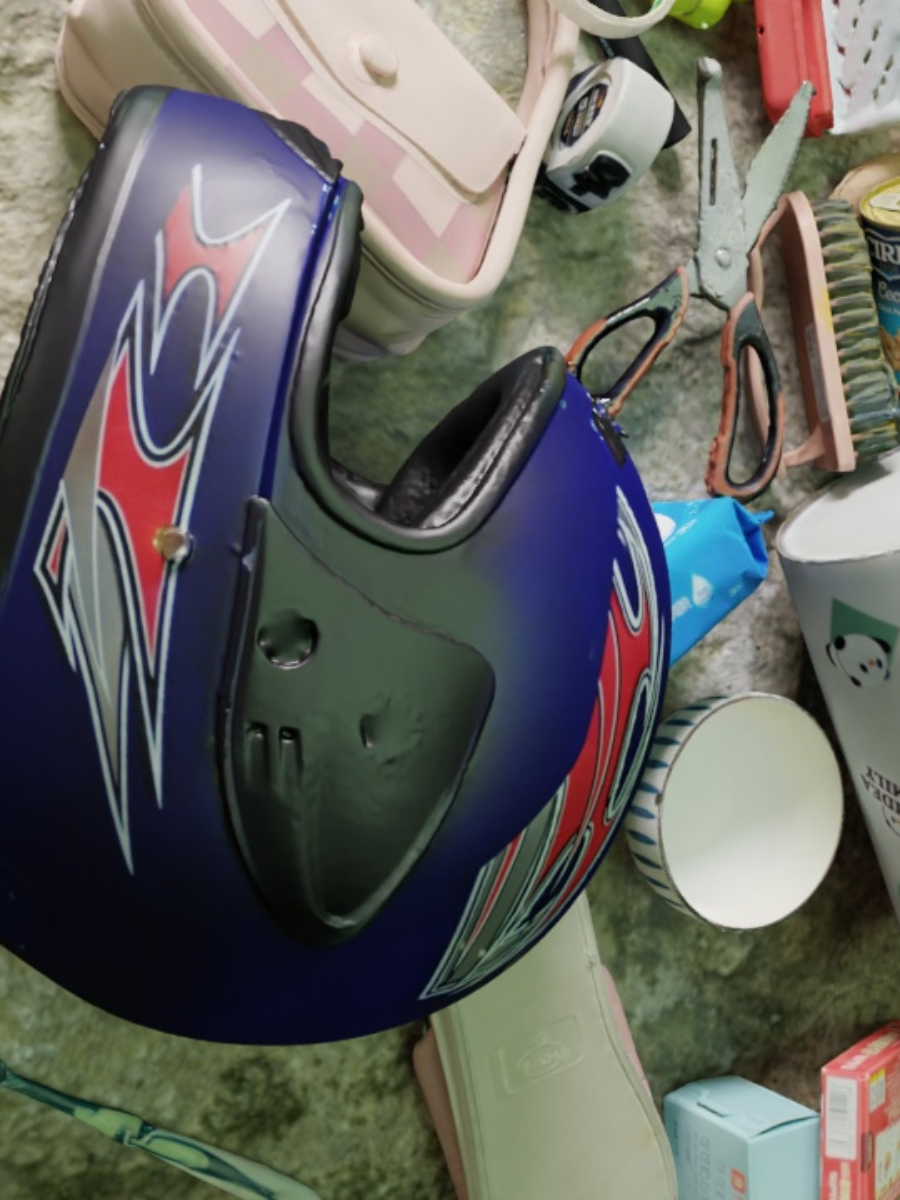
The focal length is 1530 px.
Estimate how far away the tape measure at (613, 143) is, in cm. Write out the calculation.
Endpoints: (539, 191), (659, 79)
Actual size ≈ 7.7 cm
Size in pixels = √((659 - 539)² + (191 - 79)²) = 164 px
Depth = focal length · actual size / size in pixels = 1530 · 7.7 / 164 = 71.8 cm
